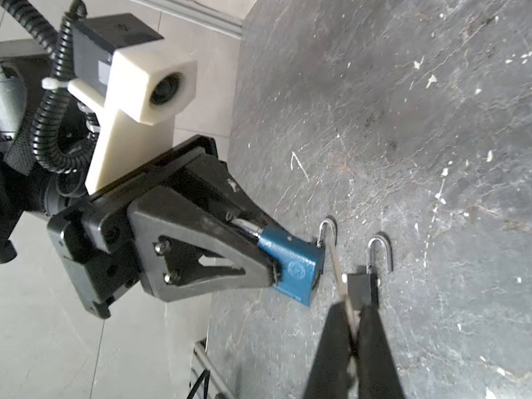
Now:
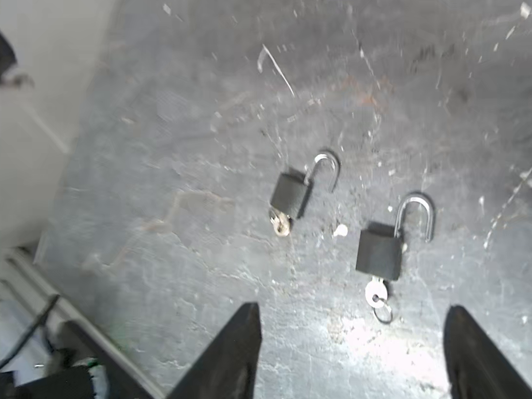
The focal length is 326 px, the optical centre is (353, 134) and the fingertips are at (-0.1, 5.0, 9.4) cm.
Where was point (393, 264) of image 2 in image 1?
[372, 298]
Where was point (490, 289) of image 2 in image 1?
[433, 304]
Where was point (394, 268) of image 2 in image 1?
[373, 302]
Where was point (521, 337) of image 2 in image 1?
[460, 345]
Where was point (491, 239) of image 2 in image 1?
[427, 258]
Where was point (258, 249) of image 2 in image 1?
[303, 308]
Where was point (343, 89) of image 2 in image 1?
[332, 166]
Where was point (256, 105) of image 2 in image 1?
[292, 196]
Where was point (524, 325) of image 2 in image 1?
[460, 333]
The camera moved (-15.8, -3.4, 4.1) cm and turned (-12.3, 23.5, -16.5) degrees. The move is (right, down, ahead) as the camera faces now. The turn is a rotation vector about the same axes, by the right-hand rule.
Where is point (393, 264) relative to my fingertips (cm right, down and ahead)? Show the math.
Same point in image 1: (372, 298)
Lens distortion: small
Corrected for the turn = (372, 298) rotated by (12.3, -23.5, 16.5) degrees = (199, 207)
Disparity in x = 199 − 393 = -194 px
Pixels from centre = 199 − 353 = -154 px
Depth = (focal length × move right − pixels from centre × move ahead) ÷ disparity = (326 × (-15.8) − (-154) × 4.1) ÷ (-194) = (-5150.8 − (-631.4)) ÷ (-194) = -4519.4 ÷ (-194) = 23.3 cm
Right of the camera ≈ 2.9 cm
Down from the camera ≈ 8.7 cm
Offset = (right, down, depth) − fingertips = (2.9, 8.7, 23.3) − (-0.1, 5.0, 9.4) = (3.0, 3.7, 13.9) cm
Between the fingers? no
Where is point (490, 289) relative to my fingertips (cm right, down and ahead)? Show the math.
Same point in image 1: (433, 304)
Lens distortion: small
Corrected for the turn = (433, 304) rotated by (12.3, -23.5, 16.5) degrees = (259, 220)
Disparity in x = 259 − 490 = -231 px
Pixels from centre = 259 − 353 = -94 px
Depth = (focal length × move right − pixels from centre × move ahead) ÷ disparity = (326 × (-15.8) − (-94) × 4.1) ÷ (-231) = (-5150.8 − (-385.4)) ÷ (-231) = -4765.4 ÷ (-231) = 20.6 cm
Right of the camera ≈ 8.7 cm
Down from the camera ≈ 9.2 cm
Offset = (right, down, depth) − fingertips = (8.7, 9.2, 20.6) − (-0.1, 5.0, 9.4) = (8.8, 4.2, 11.2) cm
Between the fingers? no
